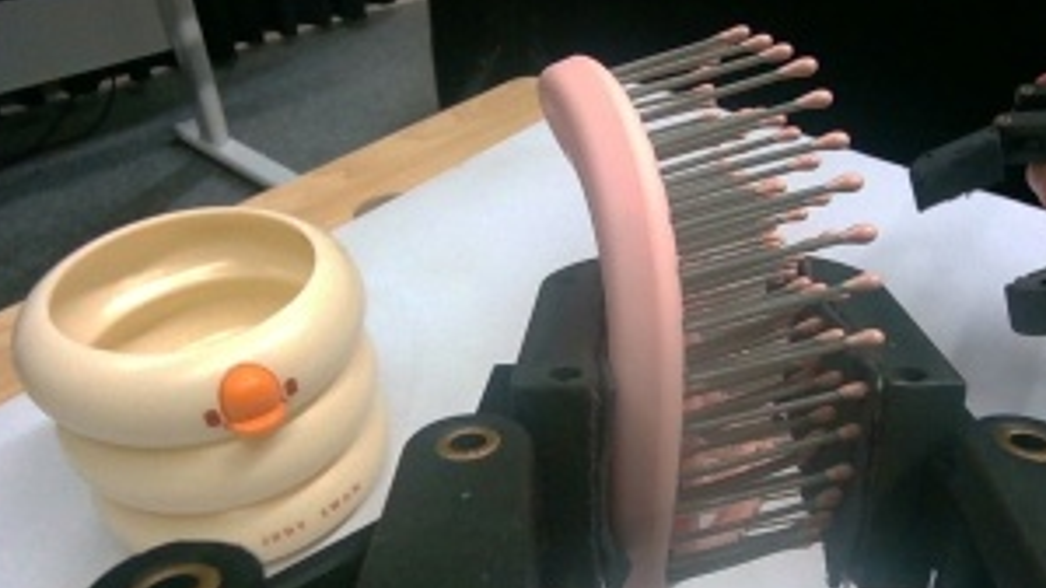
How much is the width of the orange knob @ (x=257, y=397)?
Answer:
2.0 cm.
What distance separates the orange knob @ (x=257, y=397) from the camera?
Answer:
22.2 cm.
